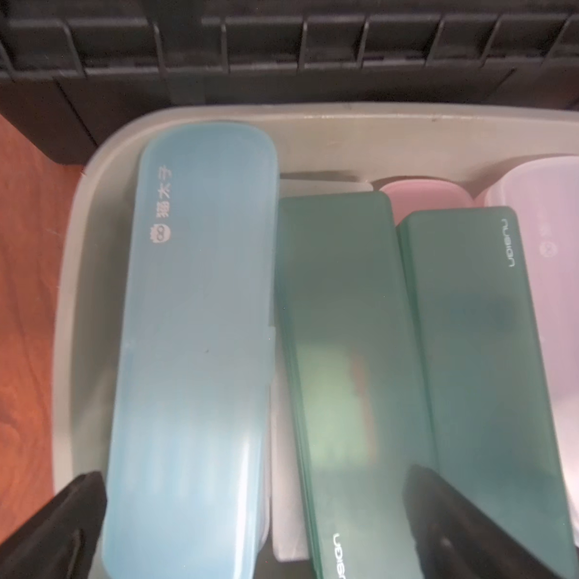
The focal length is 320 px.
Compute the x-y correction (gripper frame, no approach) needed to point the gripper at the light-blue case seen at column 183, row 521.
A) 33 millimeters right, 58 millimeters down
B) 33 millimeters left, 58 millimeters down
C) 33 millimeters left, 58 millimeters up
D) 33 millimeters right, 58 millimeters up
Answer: B) 33 millimeters left, 58 millimeters down
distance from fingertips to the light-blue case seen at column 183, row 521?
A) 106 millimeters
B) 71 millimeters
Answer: B) 71 millimeters
